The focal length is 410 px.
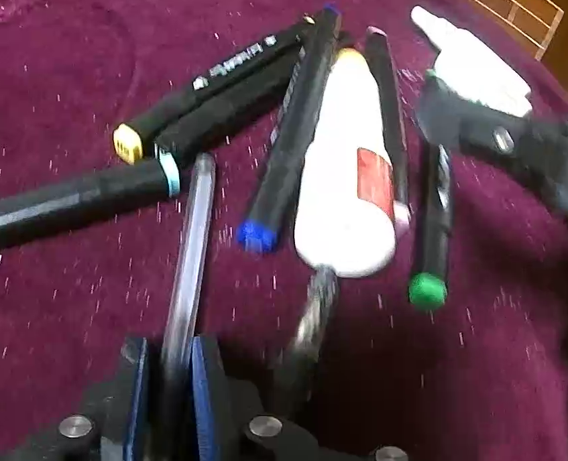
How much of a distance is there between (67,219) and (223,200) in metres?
0.061

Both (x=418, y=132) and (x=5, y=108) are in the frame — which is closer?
(x=5, y=108)

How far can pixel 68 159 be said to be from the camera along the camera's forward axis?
15.8 cm

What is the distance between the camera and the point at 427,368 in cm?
14.5

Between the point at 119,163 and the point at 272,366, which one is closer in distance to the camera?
the point at 272,366

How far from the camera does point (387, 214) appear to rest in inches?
5.54

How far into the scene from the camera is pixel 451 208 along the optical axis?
175 mm

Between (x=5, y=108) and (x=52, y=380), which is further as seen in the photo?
(x=5, y=108)

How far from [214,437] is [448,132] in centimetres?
11.7

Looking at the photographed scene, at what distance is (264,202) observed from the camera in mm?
148

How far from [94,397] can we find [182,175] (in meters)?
0.101

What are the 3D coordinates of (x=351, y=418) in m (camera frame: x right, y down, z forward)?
(0.026, 0.062, 0.129)

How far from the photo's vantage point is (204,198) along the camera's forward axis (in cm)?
15.2

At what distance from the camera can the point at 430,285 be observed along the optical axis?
0.151m

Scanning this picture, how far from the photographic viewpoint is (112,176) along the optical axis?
0.469 feet

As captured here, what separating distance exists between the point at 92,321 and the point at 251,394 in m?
0.067

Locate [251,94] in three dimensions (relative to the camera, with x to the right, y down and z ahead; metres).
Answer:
(-0.012, -0.062, 0.181)

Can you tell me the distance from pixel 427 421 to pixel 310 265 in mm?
74

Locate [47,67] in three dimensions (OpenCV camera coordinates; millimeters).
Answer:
(-123, -92, 187)

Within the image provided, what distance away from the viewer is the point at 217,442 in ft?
0.239

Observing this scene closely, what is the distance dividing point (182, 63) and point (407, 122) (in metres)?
0.125

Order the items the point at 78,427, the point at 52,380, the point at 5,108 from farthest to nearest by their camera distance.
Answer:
1. the point at 5,108
2. the point at 52,380
3. the point at 78,427

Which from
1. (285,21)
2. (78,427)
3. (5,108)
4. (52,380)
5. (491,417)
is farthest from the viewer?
(285,21)
